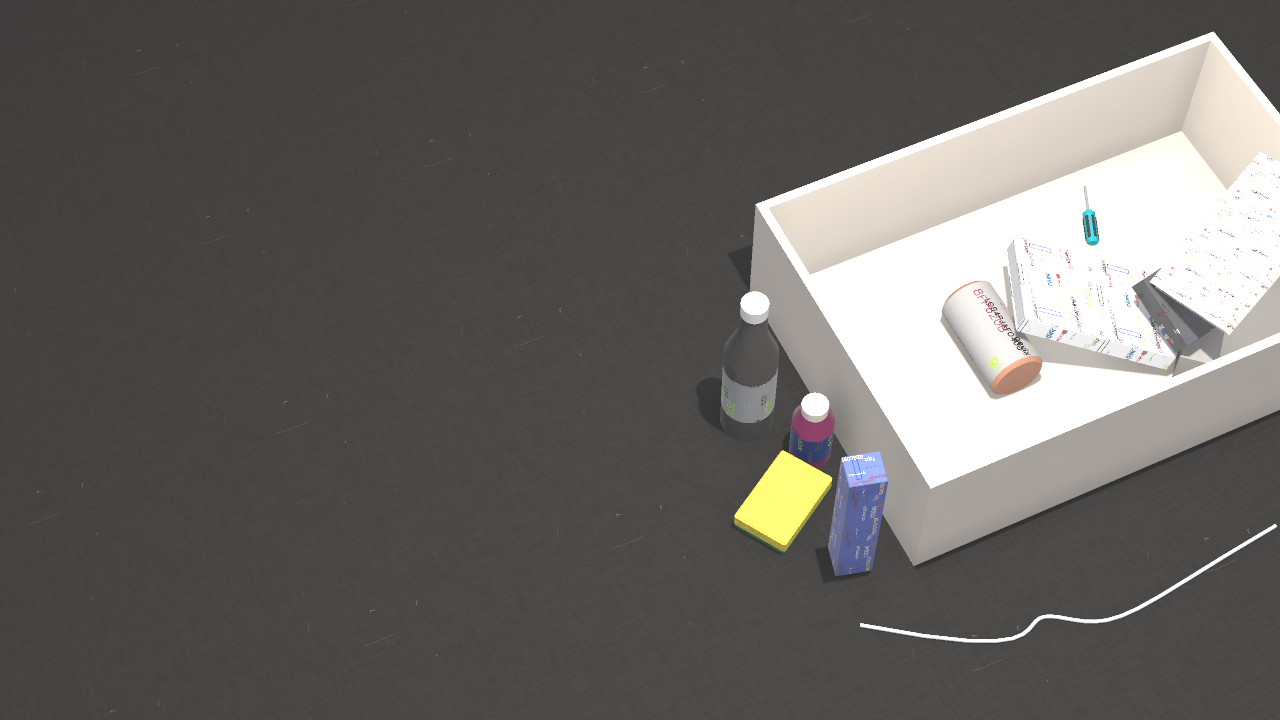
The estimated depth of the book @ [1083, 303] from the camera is 2.5 m.
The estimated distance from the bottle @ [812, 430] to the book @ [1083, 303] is 0.4 m.
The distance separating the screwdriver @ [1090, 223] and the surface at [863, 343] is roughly 0.3 m.
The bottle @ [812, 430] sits 2.4 m from the camera.
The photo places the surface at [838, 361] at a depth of 2.3 m.
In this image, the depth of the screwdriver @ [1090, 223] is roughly 2.6 m.
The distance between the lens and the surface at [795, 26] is 2.8 m.
